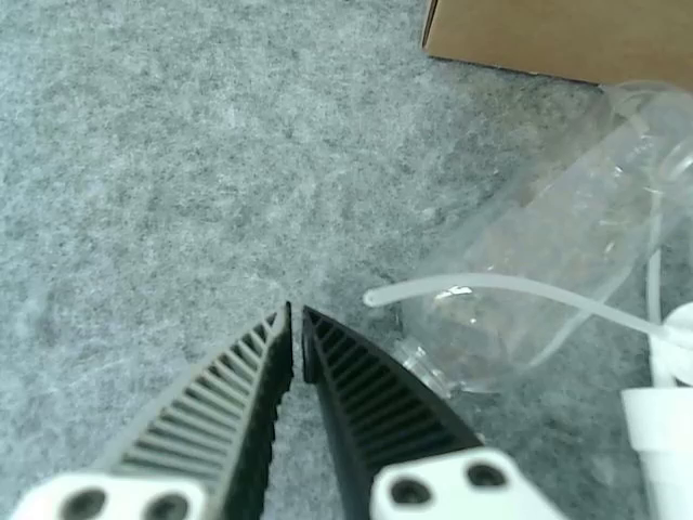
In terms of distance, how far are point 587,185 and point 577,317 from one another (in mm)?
43

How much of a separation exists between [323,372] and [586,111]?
0.453 ft

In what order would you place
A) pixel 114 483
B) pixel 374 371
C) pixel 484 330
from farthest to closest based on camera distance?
1. pixel 484 330
2. pixel 374 371
3. pixel 114 483

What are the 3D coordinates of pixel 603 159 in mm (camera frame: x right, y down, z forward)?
(85, -34, 161)

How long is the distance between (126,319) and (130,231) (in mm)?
31

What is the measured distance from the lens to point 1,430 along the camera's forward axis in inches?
6.15

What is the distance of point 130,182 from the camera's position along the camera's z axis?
174 millimetres

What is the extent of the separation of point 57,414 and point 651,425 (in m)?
0.180

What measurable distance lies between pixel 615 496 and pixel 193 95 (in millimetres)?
196

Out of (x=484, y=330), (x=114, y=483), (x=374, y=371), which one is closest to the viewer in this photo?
(x=114, y=483)

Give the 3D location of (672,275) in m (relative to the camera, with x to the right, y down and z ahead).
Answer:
(0.110, 0.004, 0.164)

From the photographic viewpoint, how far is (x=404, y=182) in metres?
0.168

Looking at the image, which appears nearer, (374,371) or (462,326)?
(374,371)

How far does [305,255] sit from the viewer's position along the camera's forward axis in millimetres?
167

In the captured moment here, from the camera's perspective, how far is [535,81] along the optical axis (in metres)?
0.181

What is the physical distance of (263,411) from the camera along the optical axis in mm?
99

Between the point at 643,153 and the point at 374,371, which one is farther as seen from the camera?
the point at 643,153

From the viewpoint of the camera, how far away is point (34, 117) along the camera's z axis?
0.592 ft

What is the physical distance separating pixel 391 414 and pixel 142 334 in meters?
0.104

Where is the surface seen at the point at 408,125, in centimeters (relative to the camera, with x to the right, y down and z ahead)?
(2.3, -5.0, 17.7)

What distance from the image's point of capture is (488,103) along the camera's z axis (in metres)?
0.179

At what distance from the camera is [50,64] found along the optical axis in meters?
0.185

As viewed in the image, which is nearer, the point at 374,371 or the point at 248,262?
the point at 374,371
